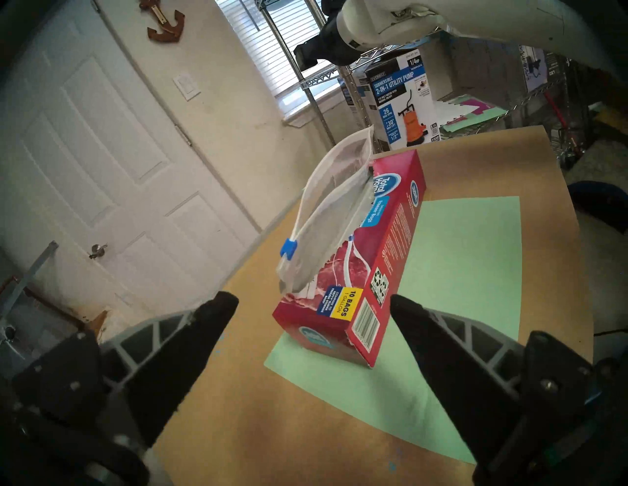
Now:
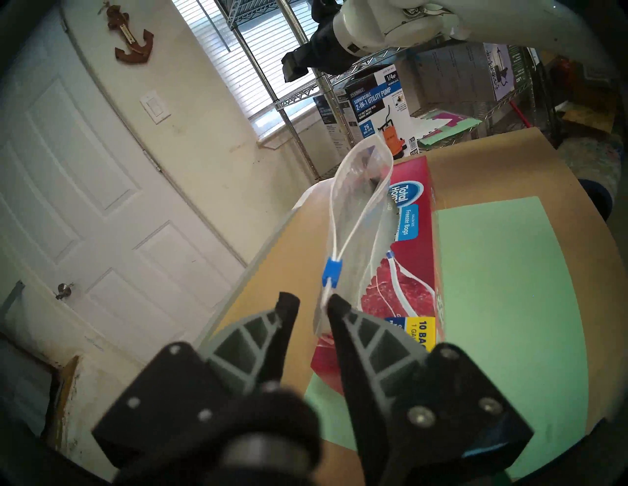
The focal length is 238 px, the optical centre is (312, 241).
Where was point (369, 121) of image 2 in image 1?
[389, 105]
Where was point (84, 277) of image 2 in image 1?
[118, 240]
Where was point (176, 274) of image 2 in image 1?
[202, 241]
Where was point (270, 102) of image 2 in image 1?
[296, 81]
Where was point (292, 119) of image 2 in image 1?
[317, 98]
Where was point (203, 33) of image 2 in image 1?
[233, 12]
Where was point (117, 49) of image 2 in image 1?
[149, 29]
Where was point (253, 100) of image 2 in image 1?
[280, 78]
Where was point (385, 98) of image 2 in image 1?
[407, 83]
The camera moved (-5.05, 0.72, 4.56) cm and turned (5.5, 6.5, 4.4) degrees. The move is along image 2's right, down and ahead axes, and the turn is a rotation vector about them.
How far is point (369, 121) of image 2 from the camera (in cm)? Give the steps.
Match in image 1: (389, 105)
Lens distortion: too large to triangulate
Depth: about 71.2 cm
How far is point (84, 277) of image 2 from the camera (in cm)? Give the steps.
Match in image 1: (118, 240)
Lens distortion: too large to triangulate
Depth: about 93.4 cm
